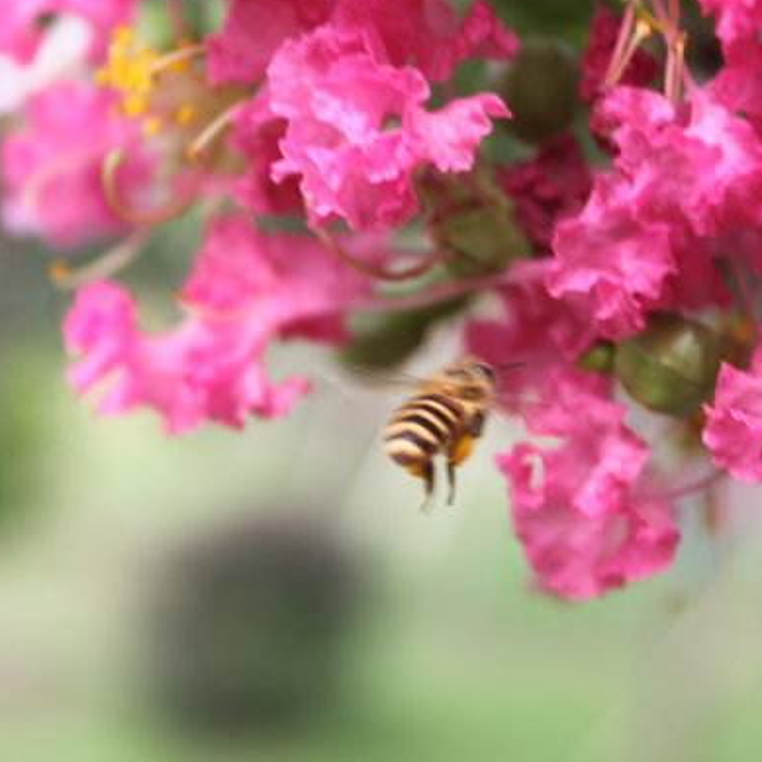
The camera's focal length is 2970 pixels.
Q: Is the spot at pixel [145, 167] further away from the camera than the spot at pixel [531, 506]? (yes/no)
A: yes
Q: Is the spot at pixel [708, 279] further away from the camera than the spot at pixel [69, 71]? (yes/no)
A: no
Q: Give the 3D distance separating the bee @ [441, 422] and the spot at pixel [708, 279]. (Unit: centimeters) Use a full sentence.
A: From the bee @ [441, 422] to the spot at pixel [708, 279] it is 2.9 centimetres.
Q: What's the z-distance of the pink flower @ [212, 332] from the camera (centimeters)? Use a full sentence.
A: The pink flower @ [212, 332] is at a depth of 28.6 centimetres.
